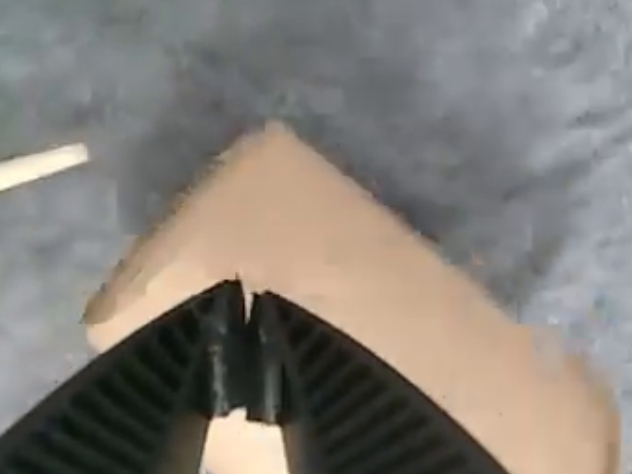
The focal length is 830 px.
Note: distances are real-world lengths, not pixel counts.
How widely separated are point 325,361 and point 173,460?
2.5cm

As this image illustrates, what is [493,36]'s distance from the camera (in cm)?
18.7

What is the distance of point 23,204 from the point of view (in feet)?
0.580

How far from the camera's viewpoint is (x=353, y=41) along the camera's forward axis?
180 mm

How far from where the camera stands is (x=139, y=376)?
11.0cm

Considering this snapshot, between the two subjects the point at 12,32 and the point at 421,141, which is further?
the point at 421,141

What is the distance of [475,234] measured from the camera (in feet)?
0.664

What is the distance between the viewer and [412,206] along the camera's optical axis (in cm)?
19.6

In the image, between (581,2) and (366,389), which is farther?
(581,2)

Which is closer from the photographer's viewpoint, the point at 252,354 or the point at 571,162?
the point at 252,354

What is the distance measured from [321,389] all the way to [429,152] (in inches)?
3.73

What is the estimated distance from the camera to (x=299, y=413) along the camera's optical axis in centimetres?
10.7

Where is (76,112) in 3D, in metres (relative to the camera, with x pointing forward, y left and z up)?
(0.173, 0.050, 0.026)

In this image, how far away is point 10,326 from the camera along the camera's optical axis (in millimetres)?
186

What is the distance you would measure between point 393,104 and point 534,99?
3.4 centimetres

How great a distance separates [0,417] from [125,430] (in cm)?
10.6

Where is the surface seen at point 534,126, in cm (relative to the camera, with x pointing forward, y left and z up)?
(19.6, -5.2, 2.6)

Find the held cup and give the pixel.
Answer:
(406, 269)
